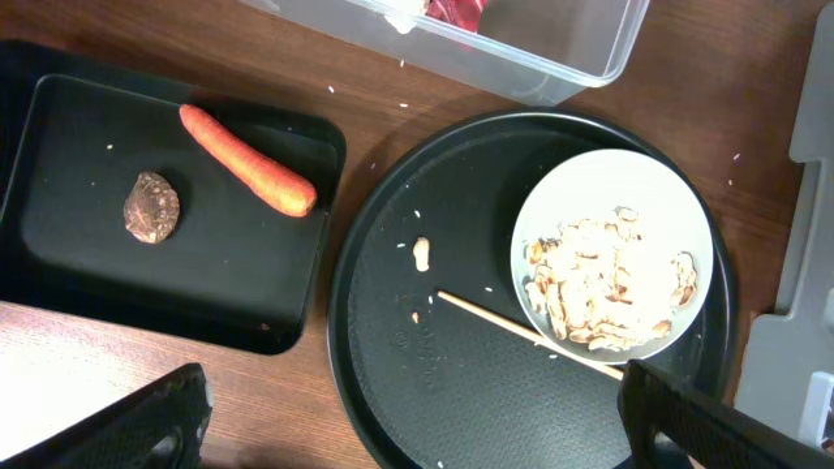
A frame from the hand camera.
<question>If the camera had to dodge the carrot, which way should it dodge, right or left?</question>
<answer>Right.</answer>
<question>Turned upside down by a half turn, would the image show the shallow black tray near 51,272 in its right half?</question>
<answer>Yes.</answer>
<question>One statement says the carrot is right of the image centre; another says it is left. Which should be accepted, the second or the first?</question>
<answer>The second.</answer>
